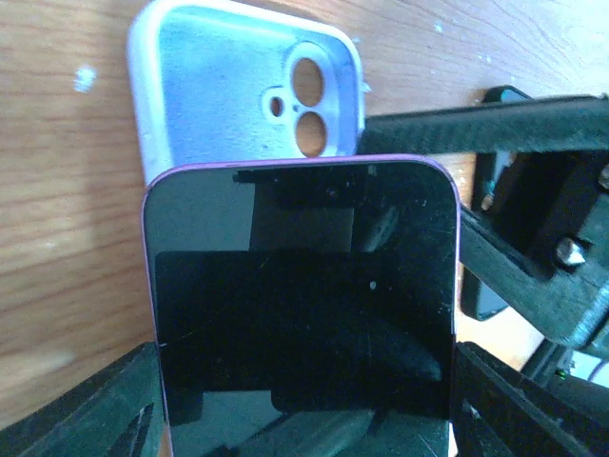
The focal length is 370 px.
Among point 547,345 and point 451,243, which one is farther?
point 547,345

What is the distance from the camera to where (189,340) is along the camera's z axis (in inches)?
3.43

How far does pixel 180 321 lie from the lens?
0.284ft

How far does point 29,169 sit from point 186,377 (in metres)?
0.058

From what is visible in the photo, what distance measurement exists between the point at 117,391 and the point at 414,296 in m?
0.066

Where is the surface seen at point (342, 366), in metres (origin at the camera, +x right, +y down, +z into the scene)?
(0.010, 0.033, 0.089)

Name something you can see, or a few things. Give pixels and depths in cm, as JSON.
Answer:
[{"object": "phone case", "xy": [244, 96], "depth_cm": 11.1}]

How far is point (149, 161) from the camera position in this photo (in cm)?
9.4

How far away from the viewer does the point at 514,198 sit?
0.134 meters

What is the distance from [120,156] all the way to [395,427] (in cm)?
9.5

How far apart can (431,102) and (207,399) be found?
0.169 m

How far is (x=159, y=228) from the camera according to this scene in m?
0.084

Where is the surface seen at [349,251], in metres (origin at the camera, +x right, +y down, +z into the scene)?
(0.011, 0.005, 0.085)

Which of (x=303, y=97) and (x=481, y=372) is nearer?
(x=481, y=372)

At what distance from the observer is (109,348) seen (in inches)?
3.74

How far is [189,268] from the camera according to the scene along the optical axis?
0.279ft

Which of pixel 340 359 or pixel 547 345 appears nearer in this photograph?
pixel 340 359

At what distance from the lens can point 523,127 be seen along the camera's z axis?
91 mm
